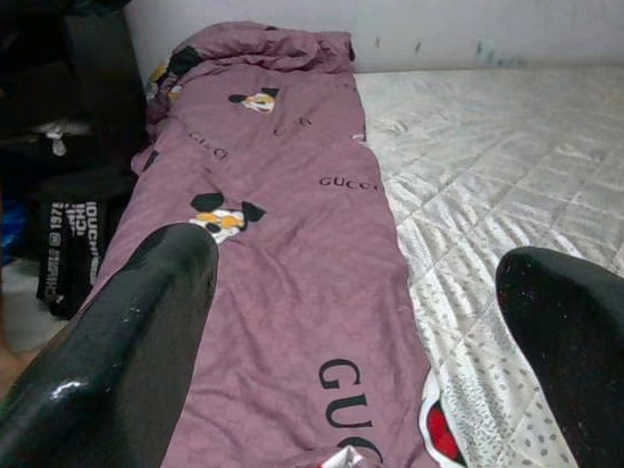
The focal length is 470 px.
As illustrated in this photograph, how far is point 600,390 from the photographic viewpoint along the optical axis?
0.068 metres

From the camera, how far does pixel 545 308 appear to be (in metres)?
0.083

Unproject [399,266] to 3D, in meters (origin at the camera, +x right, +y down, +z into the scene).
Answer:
(0.116, 0.043, 0.602)

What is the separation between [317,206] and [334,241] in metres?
0.093

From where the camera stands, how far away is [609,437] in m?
0.067

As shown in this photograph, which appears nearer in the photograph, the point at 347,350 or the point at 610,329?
the point at 610,329

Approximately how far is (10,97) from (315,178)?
0.640m

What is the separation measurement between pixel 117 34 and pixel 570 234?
3.466 ft

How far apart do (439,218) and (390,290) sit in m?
0.213

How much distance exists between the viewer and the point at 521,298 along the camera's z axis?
9.2cm

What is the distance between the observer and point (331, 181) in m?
0.776

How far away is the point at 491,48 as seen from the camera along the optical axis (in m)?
1.315

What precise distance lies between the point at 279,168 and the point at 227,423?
480mm

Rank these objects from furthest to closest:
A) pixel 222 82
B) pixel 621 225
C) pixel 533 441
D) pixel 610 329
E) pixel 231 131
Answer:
1. pixel 222 82
2. pixel 231 131
3. pixel 621 225
4. pixel 533 441
5. pixel 610 329

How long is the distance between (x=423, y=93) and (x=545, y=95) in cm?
31.5

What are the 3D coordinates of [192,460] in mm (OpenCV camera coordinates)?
(-103, 195, 401)

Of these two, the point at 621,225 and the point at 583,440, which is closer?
the point at 583,440

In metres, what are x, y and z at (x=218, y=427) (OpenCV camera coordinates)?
(-0.086, 0.179, 0.428)

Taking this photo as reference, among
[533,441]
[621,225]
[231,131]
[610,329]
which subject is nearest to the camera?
[610,329]

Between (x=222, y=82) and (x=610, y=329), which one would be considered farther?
(x=222, y=82)

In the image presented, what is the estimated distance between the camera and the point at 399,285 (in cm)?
57.2

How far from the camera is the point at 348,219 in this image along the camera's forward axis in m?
0.687

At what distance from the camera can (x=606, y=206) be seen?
28.85 inches
